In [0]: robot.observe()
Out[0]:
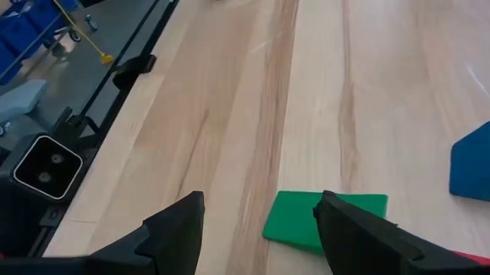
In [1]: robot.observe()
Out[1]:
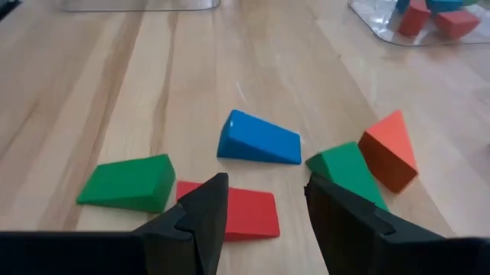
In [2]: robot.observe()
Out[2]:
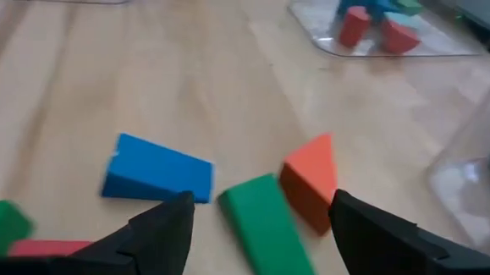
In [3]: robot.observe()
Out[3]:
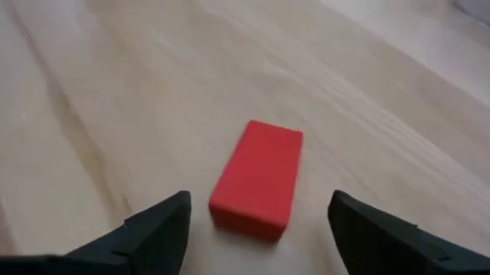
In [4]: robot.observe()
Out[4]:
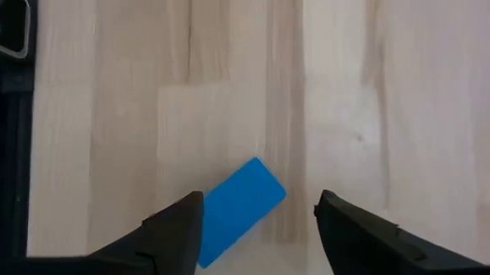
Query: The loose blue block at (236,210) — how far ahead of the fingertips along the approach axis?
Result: 1.5 in
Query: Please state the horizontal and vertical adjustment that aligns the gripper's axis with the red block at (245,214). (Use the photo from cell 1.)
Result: left: 0.4 in / down: 1.5 in
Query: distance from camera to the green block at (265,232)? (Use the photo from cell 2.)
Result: 5.4 in
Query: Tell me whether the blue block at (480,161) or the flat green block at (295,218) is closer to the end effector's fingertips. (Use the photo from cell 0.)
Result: the flat green block
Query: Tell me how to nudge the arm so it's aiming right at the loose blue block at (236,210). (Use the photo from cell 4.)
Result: left: 0.4 in / down: 1.1 in
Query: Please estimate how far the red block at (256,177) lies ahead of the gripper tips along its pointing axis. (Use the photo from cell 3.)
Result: 0.2 in
